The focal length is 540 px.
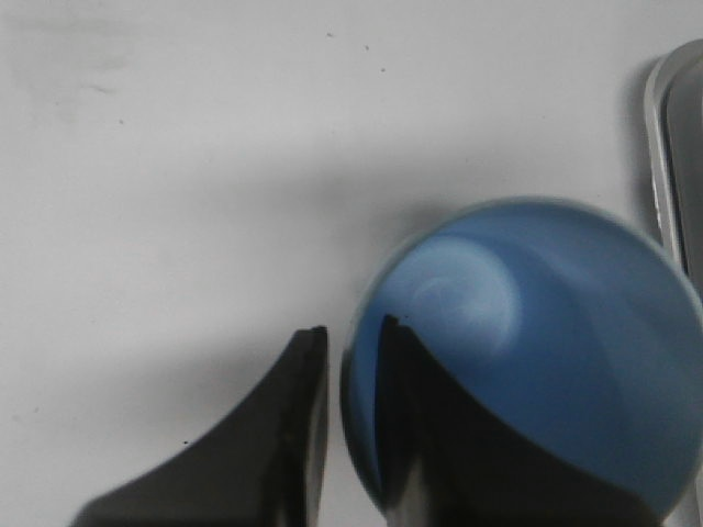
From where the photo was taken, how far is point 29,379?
175 millimetres

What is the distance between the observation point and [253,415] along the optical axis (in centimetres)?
8.1

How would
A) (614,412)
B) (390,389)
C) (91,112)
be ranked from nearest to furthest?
(390,389)
(614,412)
(91,112)

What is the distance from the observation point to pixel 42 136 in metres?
0.175

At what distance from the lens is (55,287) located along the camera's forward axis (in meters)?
0.176

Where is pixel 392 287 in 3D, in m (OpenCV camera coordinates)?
(0.014, 0.016, 0.183)

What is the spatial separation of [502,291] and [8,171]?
167mm

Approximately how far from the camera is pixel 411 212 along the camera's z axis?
0.616ft

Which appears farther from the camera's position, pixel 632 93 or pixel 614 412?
pixel 632 93

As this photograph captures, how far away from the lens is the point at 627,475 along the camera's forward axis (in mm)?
141

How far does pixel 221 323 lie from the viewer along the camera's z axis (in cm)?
18.1

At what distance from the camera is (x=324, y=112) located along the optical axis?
0.184 meters

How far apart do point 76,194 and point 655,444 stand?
7.29 inches

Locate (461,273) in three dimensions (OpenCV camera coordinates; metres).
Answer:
(0.037, 0.012, 0.184)

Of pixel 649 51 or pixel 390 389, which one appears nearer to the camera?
pixel 390 389

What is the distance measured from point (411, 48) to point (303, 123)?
0.046m

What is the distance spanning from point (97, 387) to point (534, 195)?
0.161 m

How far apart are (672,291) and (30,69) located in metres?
0.210

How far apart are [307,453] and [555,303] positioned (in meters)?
0.116

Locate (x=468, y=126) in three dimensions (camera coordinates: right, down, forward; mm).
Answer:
(41, -39, 189)

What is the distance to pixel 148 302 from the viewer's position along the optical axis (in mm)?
179

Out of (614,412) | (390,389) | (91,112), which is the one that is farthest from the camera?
(91,112)

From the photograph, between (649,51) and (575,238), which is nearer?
(575,238)
